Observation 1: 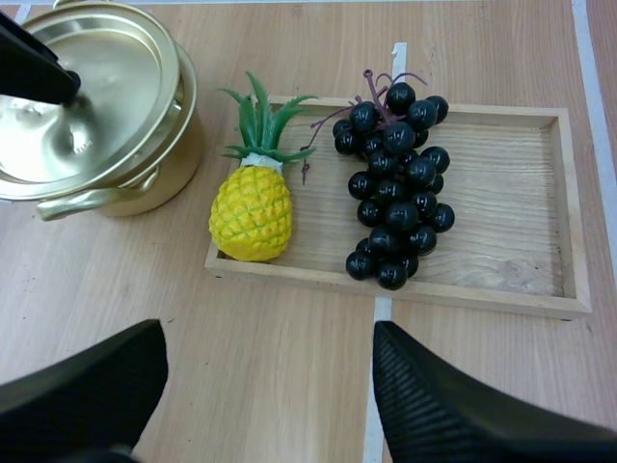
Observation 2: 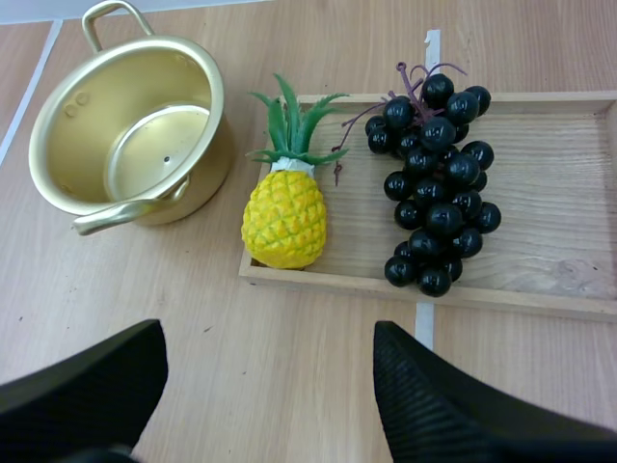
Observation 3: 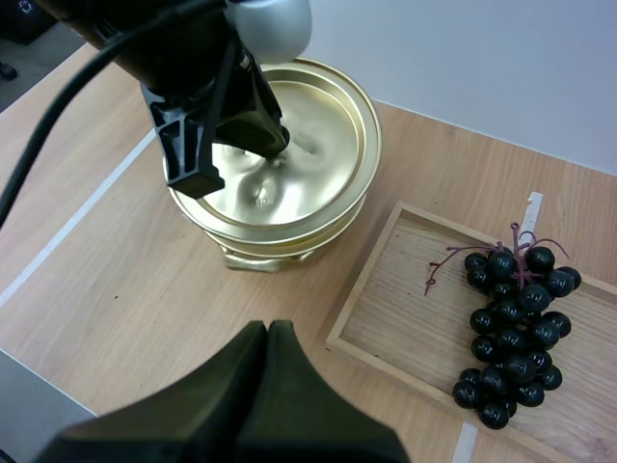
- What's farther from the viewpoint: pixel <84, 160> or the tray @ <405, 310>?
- pixel <84, 160>
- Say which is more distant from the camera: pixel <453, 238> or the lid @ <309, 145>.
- pixel <453, 238>
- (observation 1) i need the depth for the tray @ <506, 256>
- 26.9 cm
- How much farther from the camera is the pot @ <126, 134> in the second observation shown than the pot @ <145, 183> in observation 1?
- 9.7 cm
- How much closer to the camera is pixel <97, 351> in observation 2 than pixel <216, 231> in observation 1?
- 16.3 cm
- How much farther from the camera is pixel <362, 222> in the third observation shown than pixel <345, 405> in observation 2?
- 14.5 cm
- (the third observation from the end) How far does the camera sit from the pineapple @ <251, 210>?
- 24.1 cm
